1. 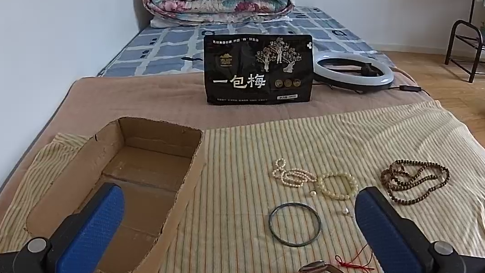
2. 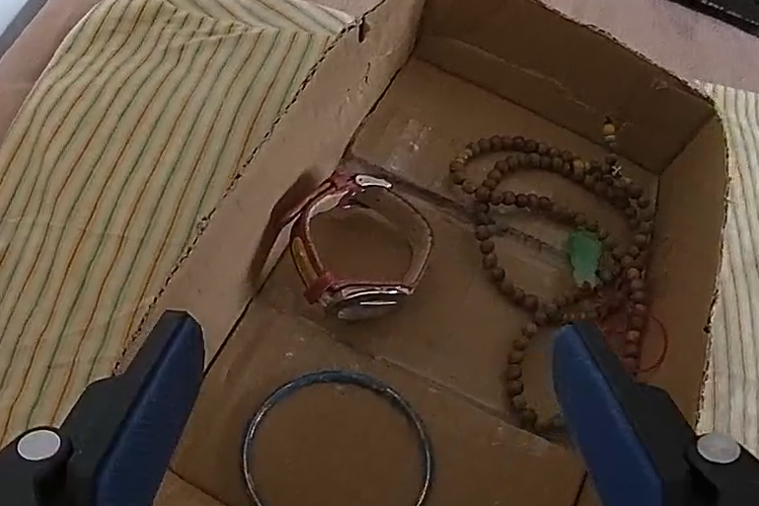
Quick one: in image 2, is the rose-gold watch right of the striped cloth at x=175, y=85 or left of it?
right
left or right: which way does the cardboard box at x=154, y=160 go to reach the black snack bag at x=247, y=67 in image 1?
right
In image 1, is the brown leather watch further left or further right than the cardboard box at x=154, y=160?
right
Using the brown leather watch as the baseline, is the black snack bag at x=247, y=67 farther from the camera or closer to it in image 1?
farther
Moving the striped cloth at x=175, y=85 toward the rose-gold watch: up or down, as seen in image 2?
down
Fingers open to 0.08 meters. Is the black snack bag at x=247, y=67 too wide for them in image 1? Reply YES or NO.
YES.
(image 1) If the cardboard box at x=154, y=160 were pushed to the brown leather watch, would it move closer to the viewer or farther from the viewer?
closer
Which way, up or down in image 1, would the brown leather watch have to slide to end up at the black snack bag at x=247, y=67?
up
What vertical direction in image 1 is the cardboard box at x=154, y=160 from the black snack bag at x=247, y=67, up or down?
down
